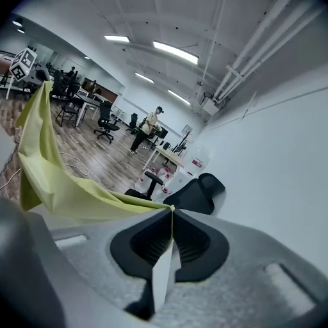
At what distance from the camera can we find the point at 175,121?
5010 millimetres

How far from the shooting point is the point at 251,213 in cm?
37.3

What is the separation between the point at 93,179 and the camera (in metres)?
1.422

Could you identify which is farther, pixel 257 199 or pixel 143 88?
pixel 143 88

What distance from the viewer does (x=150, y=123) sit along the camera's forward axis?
114.73 inches

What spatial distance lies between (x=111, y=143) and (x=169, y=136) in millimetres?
3281

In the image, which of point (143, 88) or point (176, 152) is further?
point (143, 88)

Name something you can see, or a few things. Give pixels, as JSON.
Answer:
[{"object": "tablecloth", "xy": [48, 172]}, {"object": "person", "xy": [143, 128]}]

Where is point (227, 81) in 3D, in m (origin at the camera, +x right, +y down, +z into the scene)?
(1.219, -1.661, 1.309)

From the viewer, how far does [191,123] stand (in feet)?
16.118

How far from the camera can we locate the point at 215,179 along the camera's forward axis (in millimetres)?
835

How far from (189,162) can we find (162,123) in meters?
4.273

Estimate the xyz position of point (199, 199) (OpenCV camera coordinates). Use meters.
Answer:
(0.302, 0.323, 0.787)

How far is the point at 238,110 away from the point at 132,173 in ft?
8.967

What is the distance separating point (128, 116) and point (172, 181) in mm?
5395

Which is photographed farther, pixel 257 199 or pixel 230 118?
pixel 230 118

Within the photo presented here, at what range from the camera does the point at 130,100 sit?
5.010 metres

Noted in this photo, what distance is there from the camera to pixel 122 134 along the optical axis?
13.626 feet
